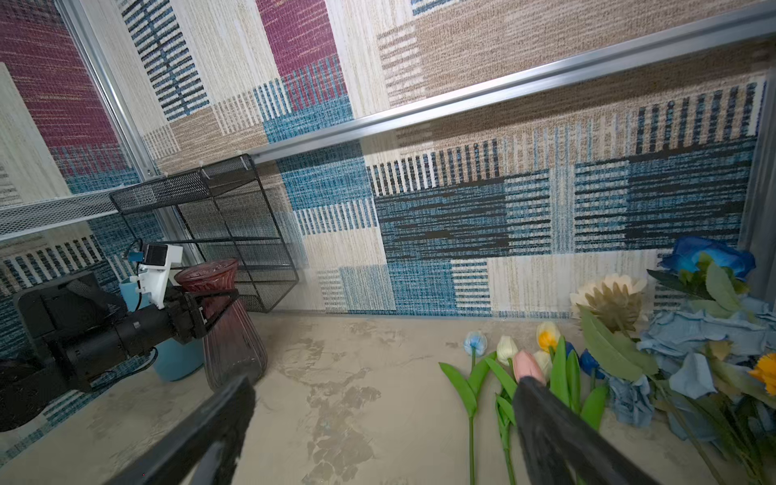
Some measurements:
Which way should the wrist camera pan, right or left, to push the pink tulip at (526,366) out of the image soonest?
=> Left.
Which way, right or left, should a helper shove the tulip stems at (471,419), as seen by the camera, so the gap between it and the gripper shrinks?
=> Left.
